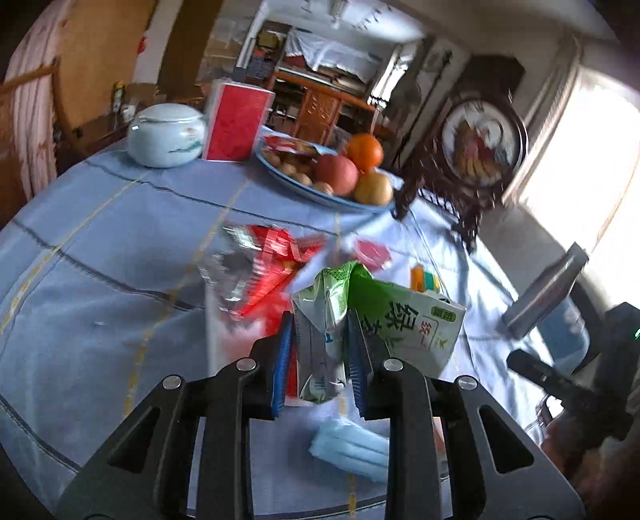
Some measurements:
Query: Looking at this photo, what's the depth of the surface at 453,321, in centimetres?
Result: 11.5 cm
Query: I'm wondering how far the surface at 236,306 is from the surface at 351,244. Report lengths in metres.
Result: 0.203 m
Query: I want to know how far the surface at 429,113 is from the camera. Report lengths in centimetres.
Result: 186.4 cm
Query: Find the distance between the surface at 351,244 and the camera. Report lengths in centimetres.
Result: 34.0 cm
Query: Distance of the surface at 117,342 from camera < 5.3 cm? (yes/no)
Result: no
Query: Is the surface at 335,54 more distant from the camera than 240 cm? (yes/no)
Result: yes
